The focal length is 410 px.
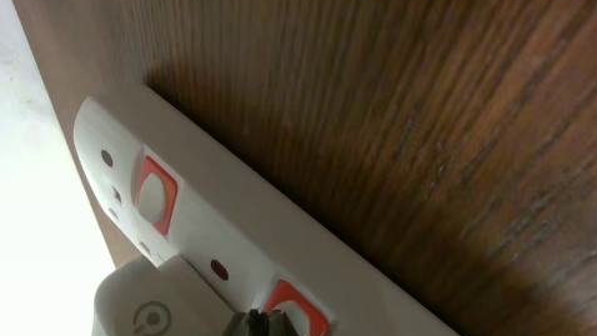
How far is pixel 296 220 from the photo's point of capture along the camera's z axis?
0.339ft

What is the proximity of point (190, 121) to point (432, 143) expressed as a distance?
0.075 meters

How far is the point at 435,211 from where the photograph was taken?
81 mm

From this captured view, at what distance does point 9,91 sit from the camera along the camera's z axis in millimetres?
216

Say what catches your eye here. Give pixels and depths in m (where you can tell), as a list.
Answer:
- red switch (300, 316)
- white adapter (150, 327): 0.092 m
- socket (385, 325): 0.088 m

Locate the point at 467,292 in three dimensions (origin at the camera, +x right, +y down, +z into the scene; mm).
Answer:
(35, 26, 86)

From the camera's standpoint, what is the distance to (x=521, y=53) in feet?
0.192

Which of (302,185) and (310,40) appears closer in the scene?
(310,40)

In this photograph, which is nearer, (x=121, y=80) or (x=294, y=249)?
(x=294, y=249)

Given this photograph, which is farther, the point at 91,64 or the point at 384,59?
the point at 91,64

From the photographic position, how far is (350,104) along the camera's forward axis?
0.269 ft

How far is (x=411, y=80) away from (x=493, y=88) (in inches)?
0.51

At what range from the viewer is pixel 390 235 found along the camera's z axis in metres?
0.093

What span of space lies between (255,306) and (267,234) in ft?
0.063

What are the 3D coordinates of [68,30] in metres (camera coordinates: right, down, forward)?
(-0.095, -0.057, 0.160)

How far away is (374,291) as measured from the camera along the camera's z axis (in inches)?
3.66

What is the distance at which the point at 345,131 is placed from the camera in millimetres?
86

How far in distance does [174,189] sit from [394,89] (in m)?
0.065
